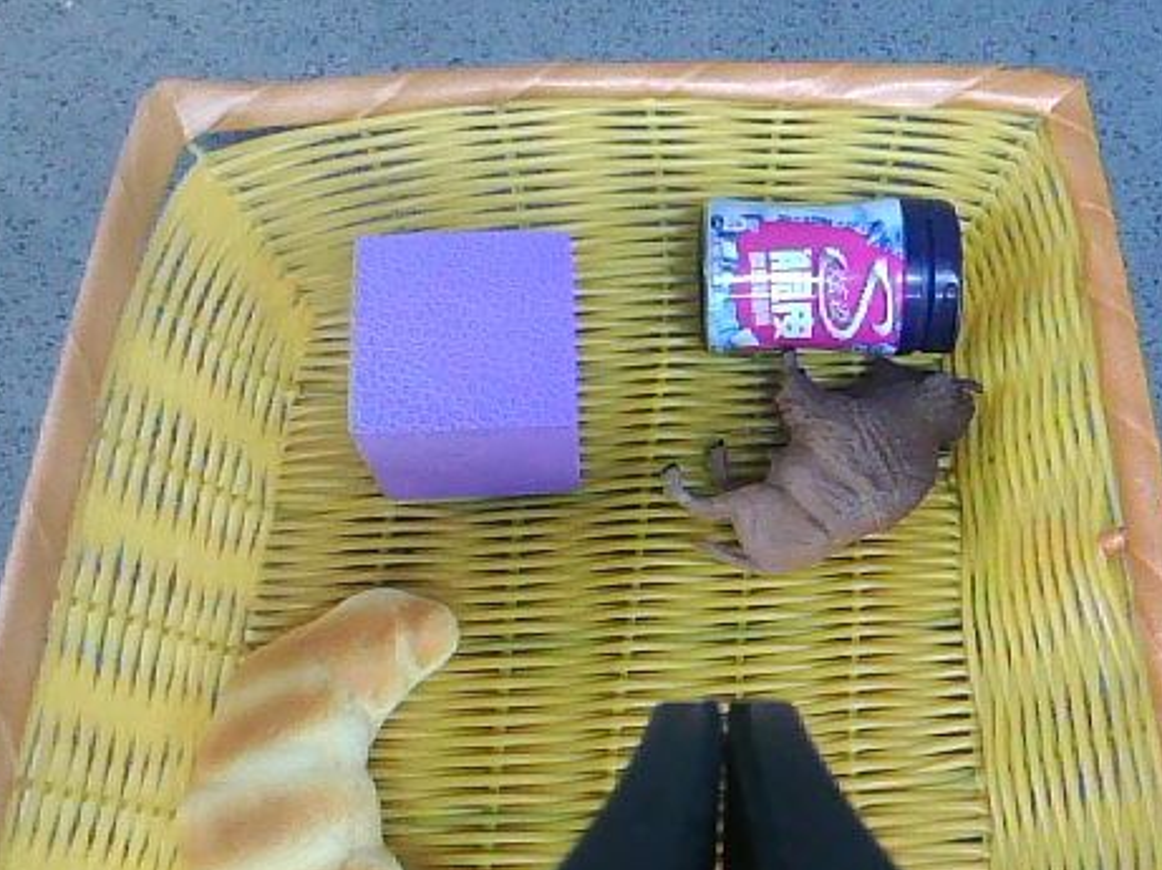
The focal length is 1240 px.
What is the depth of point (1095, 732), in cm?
32.1
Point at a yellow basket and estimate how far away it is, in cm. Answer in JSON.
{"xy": [986, 664], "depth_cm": 36.2}
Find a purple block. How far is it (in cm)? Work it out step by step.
Location: (465, 341)
Opposite edges: (459, 234), (467, 496)
Apparent span = √((467 − 459)² + (496 − 234)²) = 262 px
Actual span ≈ 7.7 cm
Distance = focal length × actual span ÷ apparent span = 1240 × 7.7 ÷ 262 = 36.4 cm
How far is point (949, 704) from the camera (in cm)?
36.3
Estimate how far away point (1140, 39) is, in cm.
47.1
